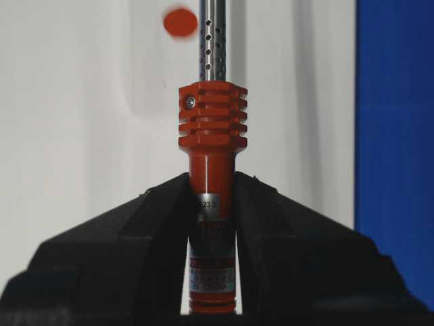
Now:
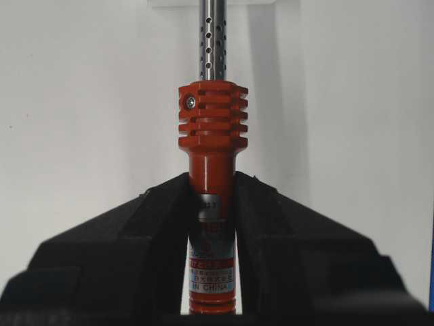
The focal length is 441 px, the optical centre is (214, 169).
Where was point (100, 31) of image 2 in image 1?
[94, 132]
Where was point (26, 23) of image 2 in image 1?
[37, 125]
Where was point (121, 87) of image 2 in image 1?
[108, 174]
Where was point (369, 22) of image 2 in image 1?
[299, 129]
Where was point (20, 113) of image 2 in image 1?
[27, 193]
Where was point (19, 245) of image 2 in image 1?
hidden
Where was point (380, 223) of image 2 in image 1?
hidden
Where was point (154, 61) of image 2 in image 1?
[135, 155]
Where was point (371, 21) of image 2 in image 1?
[301, 128]
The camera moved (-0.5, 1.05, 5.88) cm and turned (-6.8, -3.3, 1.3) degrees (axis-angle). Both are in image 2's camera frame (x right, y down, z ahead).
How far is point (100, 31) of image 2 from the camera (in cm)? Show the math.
Same point in image 1: (94, 132)
Lens distortion: small
Corrected for the turn = (94, 132) rotated by (6.8, 3.3, -1.3) degrees = (118, 82)
Shift in y = 82 - 31 = 51 px
Pixels from centre = 82 - 169 = -87 px
Depth = (focal length × move down - pixels from centre × move ahead) / shift = (441 × 1.05 - (-87) × 5.88) / 51 = (463.05 - (-511.56)) / 51 = 974.61 / 51 = 19.1 cm
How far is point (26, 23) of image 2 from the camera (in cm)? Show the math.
Same point in image 1: (37, 125)
Lens distortion: small
Corrected for the turn = (37, 125) rotated by (6.8, 3.3, -1.3) degrees = (61, 77)
Shift in y = 77 - 23 = 54 px
Pixels from centre = 77 - 169 = -92 px
Depth = (focal length × move down - pixels from centre × move ahead) / shift = (441 × 1.05 - (-92) × 5.88) / 54 = (463.05 - (-540.96)) / 54 = 1004.01 / 54 = 18.6 cm
